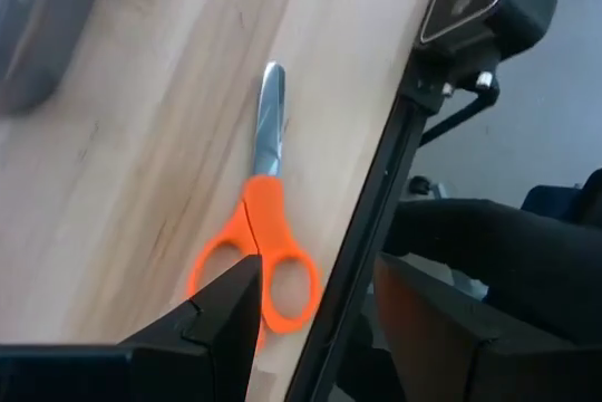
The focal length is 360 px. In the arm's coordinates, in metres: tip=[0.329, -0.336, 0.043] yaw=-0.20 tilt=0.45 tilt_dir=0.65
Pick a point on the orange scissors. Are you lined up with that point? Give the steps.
Orange scissors: pixel (260, 241)
Where the gripper would land: (274, 246)
Error right in the picture: about -0.007 m
Error up in the picture: about 0.003 m
Picture right, in the arm's axes = (cos(yaw), sin(yaw)) = (cos(-0.20), sin(-0.20)) = (0.980, -0.199)
Picture up, in the arm's axes = (-sin(yaw), cos(yaw)) = (0.199, 0.980)
Move = error right * picture right + error up * picture up = -0.007 * (0.980, -0.199) + 0.003 * (0.199, 0.980) = (-0.006, 0.004) m
Goal = tip + move = (0.329, -0.336) + (-0.006, 0.004) = (0.323, -0.332) m
Length of the move = sqrt((-0.006)^2 + 0.004^2) = 0.007 m
Lined up (within 0.02 m)? 0.007 < 0.02, so yes
